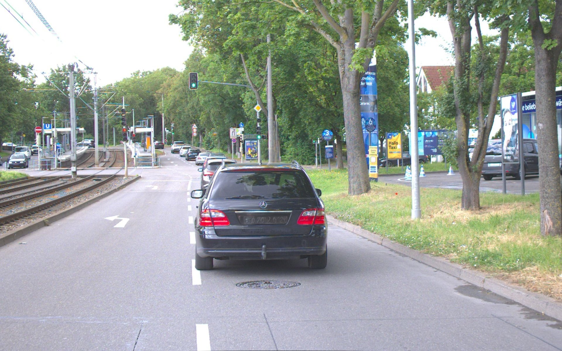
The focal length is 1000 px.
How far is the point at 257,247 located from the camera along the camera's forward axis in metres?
12.3

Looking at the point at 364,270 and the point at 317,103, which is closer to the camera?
the point at 364,270

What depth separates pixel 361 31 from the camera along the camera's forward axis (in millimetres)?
29360

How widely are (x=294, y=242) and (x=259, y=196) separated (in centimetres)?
77

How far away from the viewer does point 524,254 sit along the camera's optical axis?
1238 centimetres

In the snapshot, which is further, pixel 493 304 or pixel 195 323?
pixel 493 304

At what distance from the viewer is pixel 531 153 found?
2222cm

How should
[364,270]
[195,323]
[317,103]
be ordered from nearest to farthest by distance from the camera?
[195,323], [364,270], [317,103]

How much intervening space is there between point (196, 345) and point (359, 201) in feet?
64.9

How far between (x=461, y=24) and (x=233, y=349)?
1278cm

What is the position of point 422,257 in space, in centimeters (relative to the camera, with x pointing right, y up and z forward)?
(214, -127, 1502)

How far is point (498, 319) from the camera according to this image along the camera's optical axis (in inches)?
375

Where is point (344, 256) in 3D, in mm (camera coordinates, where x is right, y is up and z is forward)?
(1028, -1327, 15753)

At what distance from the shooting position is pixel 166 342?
841 centimetres

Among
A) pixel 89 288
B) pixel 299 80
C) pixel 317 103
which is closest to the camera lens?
pixel 89 288

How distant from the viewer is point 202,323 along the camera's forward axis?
9.42 meters

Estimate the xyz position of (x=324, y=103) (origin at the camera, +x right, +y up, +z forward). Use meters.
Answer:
(2.82, 4.29, 62.90)

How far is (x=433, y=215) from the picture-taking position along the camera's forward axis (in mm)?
20826

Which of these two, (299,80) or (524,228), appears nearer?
(524,228)

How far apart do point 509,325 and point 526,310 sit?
92 centimetres

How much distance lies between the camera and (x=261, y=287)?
12059 millimetres

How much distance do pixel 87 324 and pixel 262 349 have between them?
198 centimetres

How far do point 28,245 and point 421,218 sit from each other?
25.2 feet
